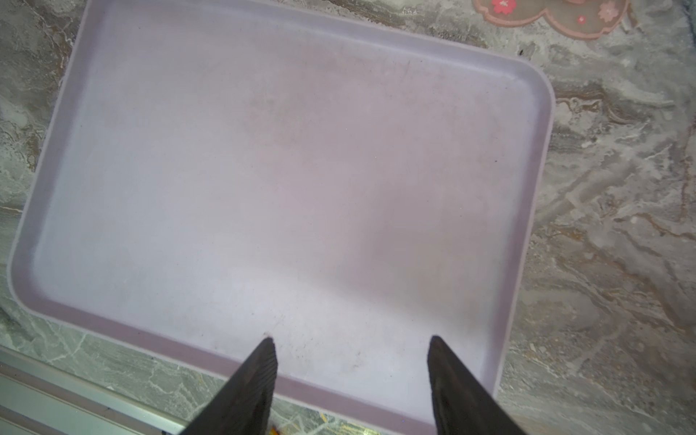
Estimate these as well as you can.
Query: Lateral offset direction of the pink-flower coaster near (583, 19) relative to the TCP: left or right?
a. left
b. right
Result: b. right
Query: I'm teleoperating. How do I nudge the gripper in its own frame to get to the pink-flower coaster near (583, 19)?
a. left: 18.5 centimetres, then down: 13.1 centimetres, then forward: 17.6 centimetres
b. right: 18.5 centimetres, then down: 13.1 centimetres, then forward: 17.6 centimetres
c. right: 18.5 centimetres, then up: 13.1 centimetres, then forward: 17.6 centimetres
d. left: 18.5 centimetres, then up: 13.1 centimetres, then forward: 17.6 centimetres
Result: c. right: 18.5 centimetres, then up: 13.1 centimetres, then forward: 17.6 centimetres
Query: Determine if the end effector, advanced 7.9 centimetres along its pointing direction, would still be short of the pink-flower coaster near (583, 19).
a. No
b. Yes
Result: b. Yes
